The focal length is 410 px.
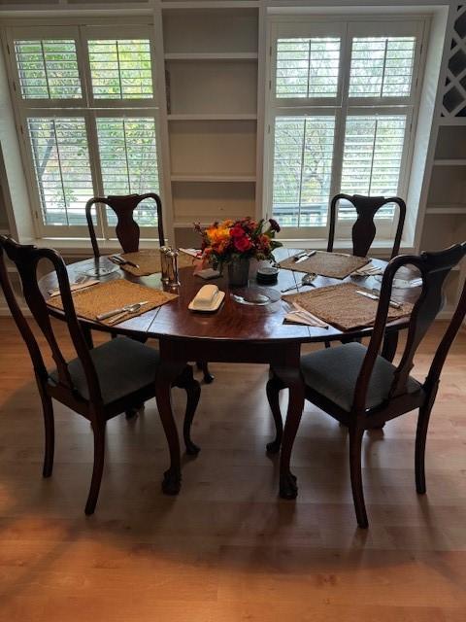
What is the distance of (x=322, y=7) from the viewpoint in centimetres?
258

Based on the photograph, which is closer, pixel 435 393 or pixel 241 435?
pixel 435 393

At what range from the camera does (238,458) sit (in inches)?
73.0

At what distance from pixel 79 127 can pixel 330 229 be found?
6.75 feet

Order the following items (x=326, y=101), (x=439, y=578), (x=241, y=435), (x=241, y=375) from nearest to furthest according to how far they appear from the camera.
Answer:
(x=439, y=578) < (x=241, y=435) < (x=241, y=375) < (x=326, y=101)

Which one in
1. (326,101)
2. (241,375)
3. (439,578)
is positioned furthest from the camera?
(326,101)

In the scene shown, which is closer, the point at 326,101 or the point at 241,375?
the point at 241,375

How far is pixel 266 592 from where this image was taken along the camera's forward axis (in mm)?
1311

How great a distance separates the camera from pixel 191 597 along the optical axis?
1297mm

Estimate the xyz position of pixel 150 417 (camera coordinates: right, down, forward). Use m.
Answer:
(-0.42, 0.55, 2.12)

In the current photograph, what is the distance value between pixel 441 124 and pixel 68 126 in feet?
8.71

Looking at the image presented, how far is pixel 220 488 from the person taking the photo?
1692 mm

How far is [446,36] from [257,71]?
1.19 m

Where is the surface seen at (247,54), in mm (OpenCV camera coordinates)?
(90, -1638, 2627)

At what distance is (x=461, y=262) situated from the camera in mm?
3070

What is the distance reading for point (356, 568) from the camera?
1.38 meters

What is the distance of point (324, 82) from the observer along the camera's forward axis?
292 centimetres

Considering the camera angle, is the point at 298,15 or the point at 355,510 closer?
the point at 355,510

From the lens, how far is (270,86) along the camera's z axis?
9.67 ft

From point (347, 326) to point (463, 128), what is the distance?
2437 mm

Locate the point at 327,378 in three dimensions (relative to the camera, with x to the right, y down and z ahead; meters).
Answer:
(0.37, 0.26, 1.60)

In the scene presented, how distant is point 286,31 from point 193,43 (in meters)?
0.65

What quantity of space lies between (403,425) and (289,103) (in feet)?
7.62
